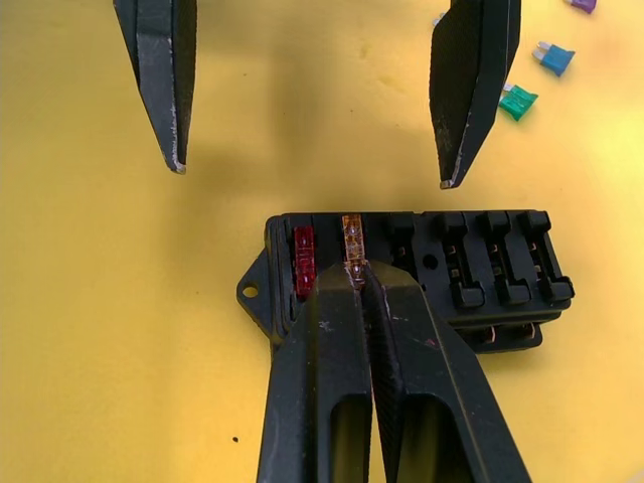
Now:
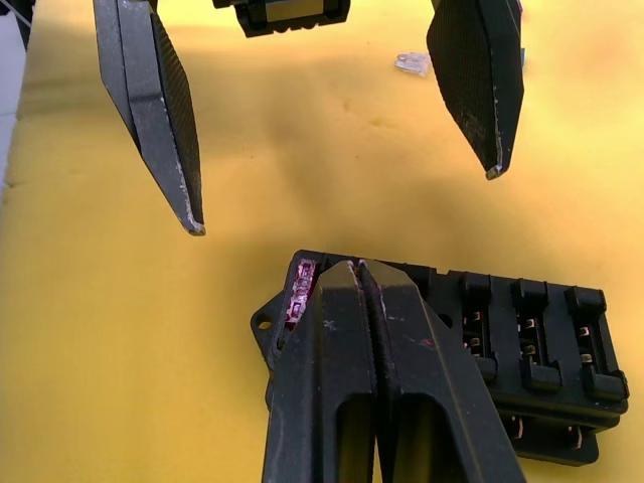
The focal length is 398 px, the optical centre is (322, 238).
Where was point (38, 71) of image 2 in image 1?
out of view
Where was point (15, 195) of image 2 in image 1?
out of view
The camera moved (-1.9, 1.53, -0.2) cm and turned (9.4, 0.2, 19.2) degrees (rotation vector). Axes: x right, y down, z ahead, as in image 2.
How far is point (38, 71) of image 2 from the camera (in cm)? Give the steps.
In image 1: out of view, so can't triangulate
Estimated depth ≈ 20.3 cm
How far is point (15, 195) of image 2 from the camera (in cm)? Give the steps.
In image 1: out of view, so can't triangulate
Estimated depth ≈ 15.7 cm
